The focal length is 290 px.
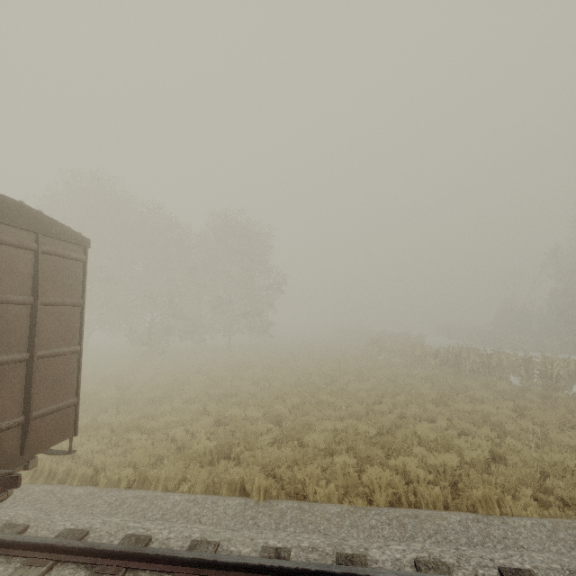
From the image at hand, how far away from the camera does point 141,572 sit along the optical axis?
374 centimetres

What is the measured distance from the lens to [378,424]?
9.16m

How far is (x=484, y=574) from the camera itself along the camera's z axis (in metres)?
3.67

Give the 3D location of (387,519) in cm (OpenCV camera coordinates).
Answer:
(168, 393, 488)

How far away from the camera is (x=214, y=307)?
1009 inches

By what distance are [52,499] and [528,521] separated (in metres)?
8.52

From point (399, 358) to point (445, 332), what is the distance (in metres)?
24.8

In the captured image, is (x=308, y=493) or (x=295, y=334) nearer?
(x=308, y=493)

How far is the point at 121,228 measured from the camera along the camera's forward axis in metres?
24.5

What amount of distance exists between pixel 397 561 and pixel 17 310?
6.47 m

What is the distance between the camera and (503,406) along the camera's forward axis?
10.8 m

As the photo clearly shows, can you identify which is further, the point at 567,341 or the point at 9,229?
the point at 567,341

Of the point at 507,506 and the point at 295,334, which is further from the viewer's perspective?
the point at 295,334

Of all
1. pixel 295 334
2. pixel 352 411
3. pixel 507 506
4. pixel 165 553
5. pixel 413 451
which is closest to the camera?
pixel 165 553

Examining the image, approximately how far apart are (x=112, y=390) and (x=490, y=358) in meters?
21.5

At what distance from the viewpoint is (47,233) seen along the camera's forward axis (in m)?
4.75

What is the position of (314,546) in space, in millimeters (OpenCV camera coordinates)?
(381, 3717, 4137)

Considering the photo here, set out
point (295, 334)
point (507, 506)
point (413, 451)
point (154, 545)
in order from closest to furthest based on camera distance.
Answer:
point (154, 545)
point (507, 506)
point (413, 451)
point (295, 334)

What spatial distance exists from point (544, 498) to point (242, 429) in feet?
23.7

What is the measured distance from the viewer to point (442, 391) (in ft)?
40.9

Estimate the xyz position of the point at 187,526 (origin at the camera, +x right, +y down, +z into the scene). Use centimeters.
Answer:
(-162, 385, 466)

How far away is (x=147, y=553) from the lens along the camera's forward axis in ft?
12.4
